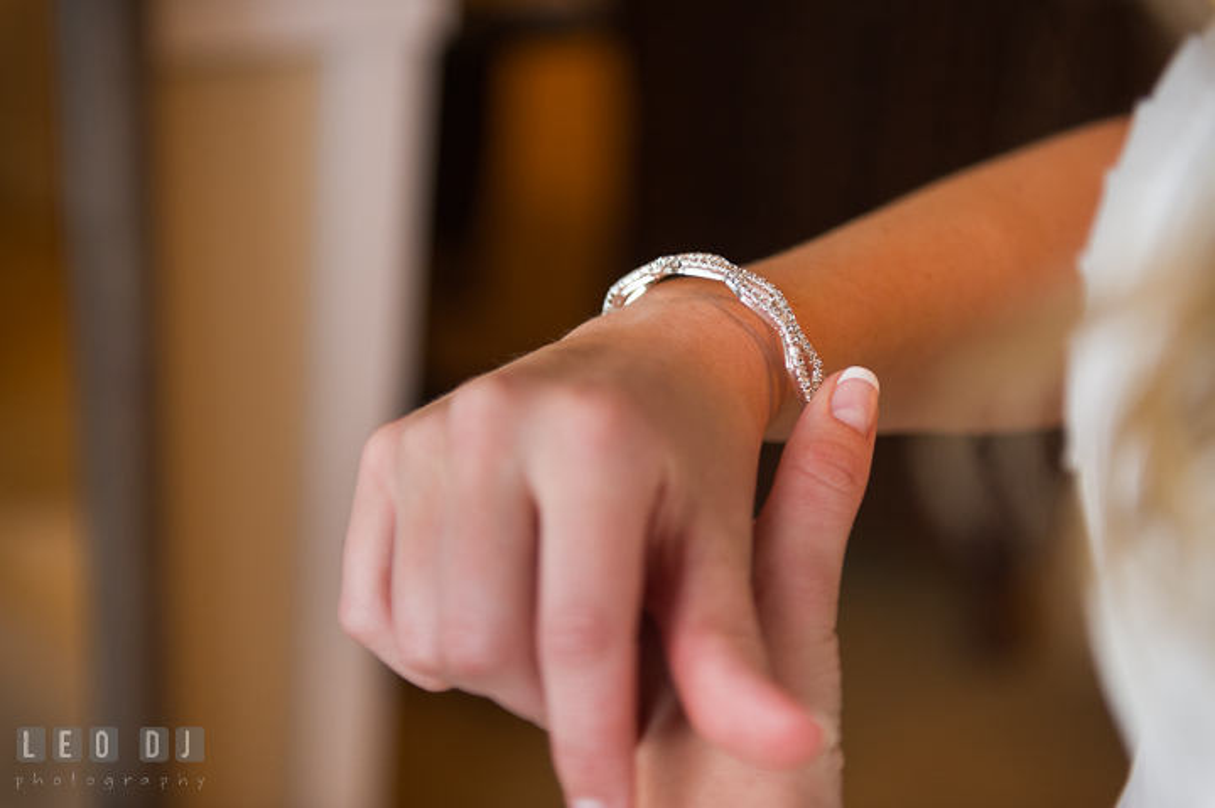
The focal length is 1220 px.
What's the length of the vector from the diamond bracelet at (745, 292) to the spot at (544, 444) (cm)?

10.2

What's the length of the vector from the spot at (1214, 623) to the spot at (1210, 169) (cm)?

16.0

Can you tell how much farther the camera is from the spot at (1210, 169) than from the spot at (545, 505) (cm)?

16.0

Say the depth of the diamond bracelet at (745, 292). Report lengths in cm.

34.4

From the camera, how far is the spot at (544, 444) (cm)?

26.8

depth of the spot at (1214, 623)
Report lengths in cm.

37.4

